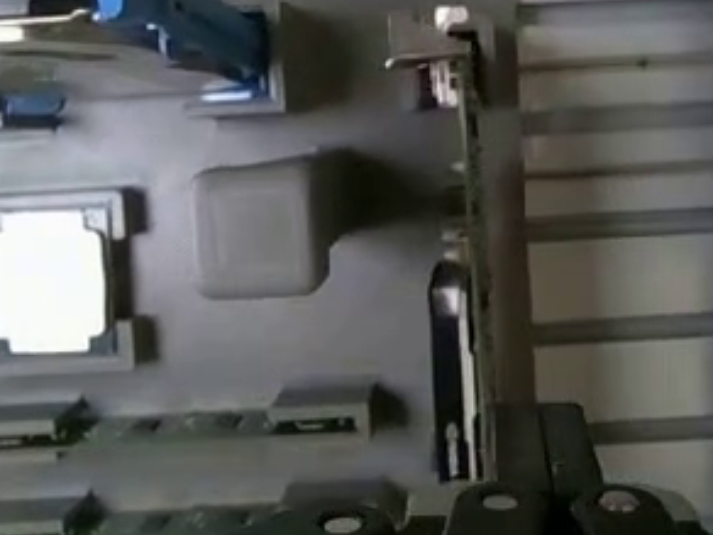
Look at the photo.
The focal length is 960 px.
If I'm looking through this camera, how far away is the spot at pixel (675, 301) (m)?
0.353
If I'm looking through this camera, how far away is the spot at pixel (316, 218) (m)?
0.218
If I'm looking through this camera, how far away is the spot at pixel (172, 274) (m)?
0.367
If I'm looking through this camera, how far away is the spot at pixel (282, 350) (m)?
0.369
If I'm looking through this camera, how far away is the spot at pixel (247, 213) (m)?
0.217
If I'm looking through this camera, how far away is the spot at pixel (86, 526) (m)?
0.369
